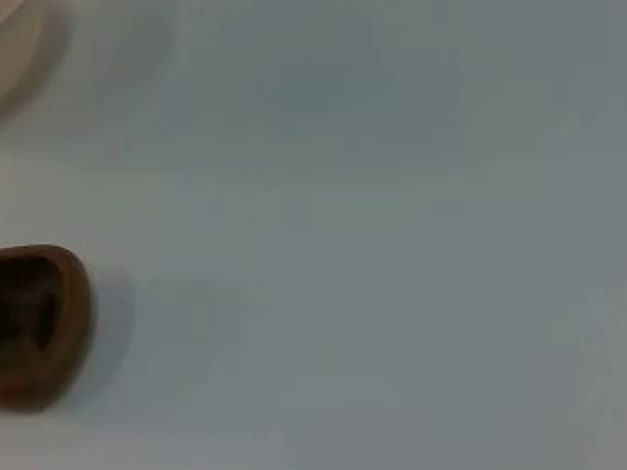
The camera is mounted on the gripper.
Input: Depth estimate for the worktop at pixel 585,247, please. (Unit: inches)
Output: 19.7 in, roughly.
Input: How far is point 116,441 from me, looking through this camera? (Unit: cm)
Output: It's 44.9 cm away.
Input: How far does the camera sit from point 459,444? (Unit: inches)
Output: I'd estimate 17.3 in.
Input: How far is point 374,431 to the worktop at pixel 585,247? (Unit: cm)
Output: Around 13.3 cm, point to point.
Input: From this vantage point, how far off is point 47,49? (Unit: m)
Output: It's roughly 0.611 m from the lens.
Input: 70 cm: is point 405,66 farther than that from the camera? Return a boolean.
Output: false
